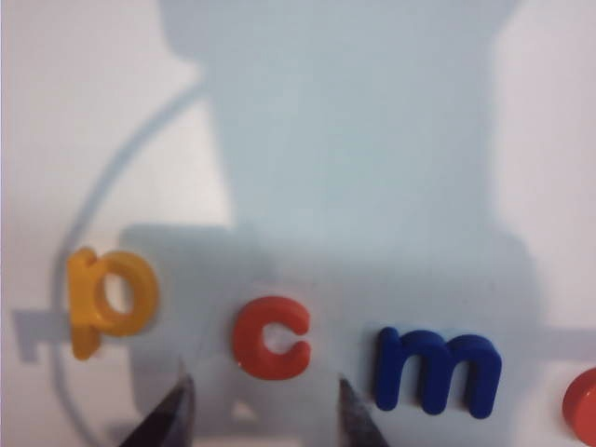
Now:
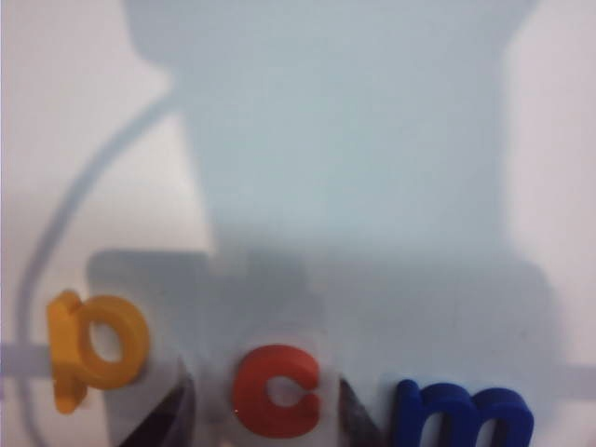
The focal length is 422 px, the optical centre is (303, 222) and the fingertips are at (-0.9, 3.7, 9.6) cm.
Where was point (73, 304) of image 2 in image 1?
[90, 259]
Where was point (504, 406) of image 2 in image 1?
[474, 350]
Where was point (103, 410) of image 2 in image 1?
[115, 355]
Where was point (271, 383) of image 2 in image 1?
[266, 330]
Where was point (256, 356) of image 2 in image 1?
[254, 306]
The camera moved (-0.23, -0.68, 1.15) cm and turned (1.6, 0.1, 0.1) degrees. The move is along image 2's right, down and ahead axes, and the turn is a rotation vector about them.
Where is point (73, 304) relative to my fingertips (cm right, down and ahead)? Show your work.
Match in image 1: (90, 259)
Lens distortion: small
With the camera's turn undone = (90, 259) rotated by (-1.6, -0.1, -0.1) degrees = (89, 271)
Parallax in y = 271 - 304 = -33 px
Pixels from centre = 271 - 222 = 49 px
Depth = (focal length * move down - pixels from centre * move ahead) / parallax = (422 * (-0.68) - 49 * 1.15) / (-33) = (-286.96 - 56.35) / (-33) = -343.31 / (-33) = 10.4 cm
Right of the camera = (x - centre x) * depth / focal length = (73 - 303) * 10.4 / 422 = -5.7 cm
Down from the camera = (y - centre y) * depth / focal length = (304 - 222) * 10.4 / 422 = 2.0 cm
From the fingertips = (right, down, depth) - fingertips = (-5.7, 2.0, 10.4) - (-0.9, 3.7, 9.6) = (-4.8, -1.7, 0.8) cm
Between the fingers? maybe
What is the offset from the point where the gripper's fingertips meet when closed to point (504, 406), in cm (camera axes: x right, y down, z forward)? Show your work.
Match in image 1: (474, 350)
Lens distortion: small
With the camera's turn undone = (474, 350) rotated by (-1.6, -0.1, -0.1) degrees = (475, 363)
Parallax in y = 363 - 406 = -43 px
Pixels from centre = 363 - 222 = 141 px
Depth = (focal length * move down - pixels from centre * move ahead) / parallax = (422 * (-0.68) - 141 * 1.15) / (-43) = (-286.96 - 162.15) / (-43) = -449.11 / (-43) = 10.4 cm
Right of the camera = (x - centre x) * depth / focal length = (504 - 303) * 10.4 / 422 = 5.0 cm
Down from the camera = (y - centre y) * depth / focal length = (406 - 222) * 10.4 / 422 = 4.5 cm
From the fingertips = (right, down, depth) - fingertips = (5.0, 4.5, 10.4) - (-0.9, 3.7, 9.6) = (5.9, 0.8, 0.8) cm
Between the fingers? no
